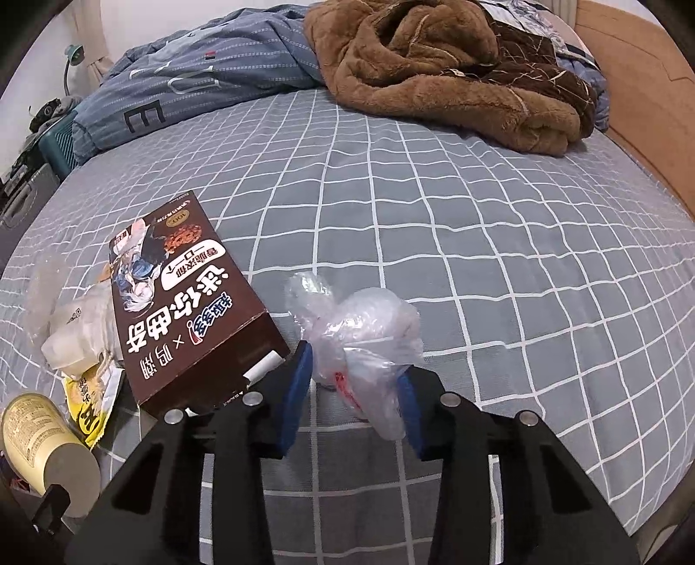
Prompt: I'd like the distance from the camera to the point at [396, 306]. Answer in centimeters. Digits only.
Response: 11.4

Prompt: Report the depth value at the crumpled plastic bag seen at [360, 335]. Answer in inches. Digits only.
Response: 4.2

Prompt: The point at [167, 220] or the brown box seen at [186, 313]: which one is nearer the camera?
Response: brown box seen at [186, 313]

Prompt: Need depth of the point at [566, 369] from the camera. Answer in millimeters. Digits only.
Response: 139

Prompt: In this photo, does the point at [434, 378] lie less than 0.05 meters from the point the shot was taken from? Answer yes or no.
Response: No

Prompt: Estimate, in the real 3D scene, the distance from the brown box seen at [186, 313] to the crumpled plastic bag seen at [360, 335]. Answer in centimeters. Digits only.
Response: 8.9

